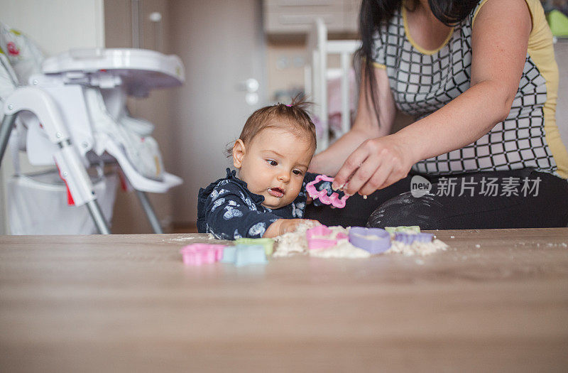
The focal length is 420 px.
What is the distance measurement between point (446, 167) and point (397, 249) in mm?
569

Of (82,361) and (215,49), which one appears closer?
(82,361)

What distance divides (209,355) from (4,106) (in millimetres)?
1350

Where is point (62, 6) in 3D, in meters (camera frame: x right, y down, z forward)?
(-0.97, -0.79, 1.85)

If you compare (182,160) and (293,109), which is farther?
(182,160)

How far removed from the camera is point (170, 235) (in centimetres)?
76

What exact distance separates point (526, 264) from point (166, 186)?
1341 mm

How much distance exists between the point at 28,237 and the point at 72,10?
4.88 feet

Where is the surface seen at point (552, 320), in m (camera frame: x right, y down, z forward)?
(0.22, 0.11, 0.35)

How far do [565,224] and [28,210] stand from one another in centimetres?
176

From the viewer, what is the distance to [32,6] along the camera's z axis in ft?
6.05

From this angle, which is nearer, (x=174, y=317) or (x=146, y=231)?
(x=174, y=317)

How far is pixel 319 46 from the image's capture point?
7.15 ft

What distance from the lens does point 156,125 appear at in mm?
3086

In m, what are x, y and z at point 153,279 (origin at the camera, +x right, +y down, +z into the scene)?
(-0.14, 0.10, 0.47)

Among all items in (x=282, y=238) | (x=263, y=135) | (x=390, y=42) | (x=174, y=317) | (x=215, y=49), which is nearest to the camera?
(x=174, y=317)

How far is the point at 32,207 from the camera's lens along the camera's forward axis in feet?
5.36

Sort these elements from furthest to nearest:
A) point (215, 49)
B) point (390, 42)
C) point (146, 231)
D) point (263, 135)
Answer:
point (215, 49) → point (146, 231) → point (390, 42) → point (263, 135)

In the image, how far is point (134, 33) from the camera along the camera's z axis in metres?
2.69

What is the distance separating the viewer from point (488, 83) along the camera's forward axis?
0.77 meters

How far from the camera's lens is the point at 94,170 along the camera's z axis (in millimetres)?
2168

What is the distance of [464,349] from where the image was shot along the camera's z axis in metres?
0.31

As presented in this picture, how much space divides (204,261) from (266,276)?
11cm
